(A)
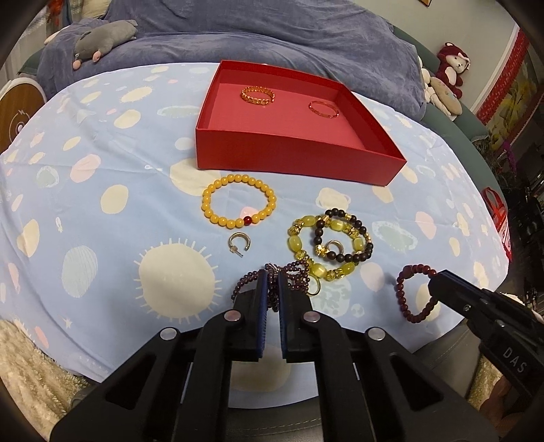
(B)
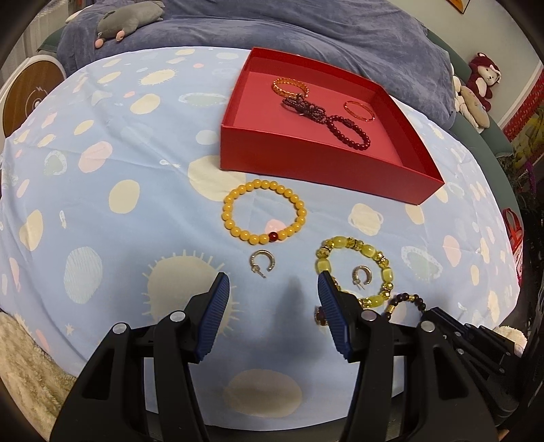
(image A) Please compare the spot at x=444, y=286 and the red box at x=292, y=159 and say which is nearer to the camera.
the spot at x=444, y=286
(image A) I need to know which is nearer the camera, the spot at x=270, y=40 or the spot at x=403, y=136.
the spot at x=403, y=136
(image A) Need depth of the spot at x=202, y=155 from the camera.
182 millimetres
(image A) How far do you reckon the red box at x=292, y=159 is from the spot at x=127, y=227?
167 millimetres
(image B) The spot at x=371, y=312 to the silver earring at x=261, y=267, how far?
88 millimetres
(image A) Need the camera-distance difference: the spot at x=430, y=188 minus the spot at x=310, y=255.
118 millimetres
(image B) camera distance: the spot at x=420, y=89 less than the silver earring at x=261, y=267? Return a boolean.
false
